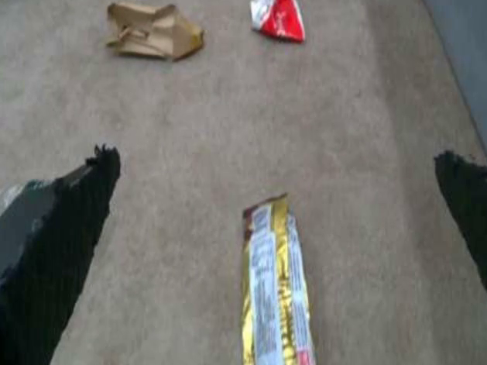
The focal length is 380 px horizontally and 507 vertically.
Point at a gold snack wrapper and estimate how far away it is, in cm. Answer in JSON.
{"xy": [279, 303], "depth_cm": 37.9}
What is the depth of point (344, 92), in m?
0.628
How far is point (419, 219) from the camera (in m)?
0.468
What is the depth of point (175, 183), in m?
0.523
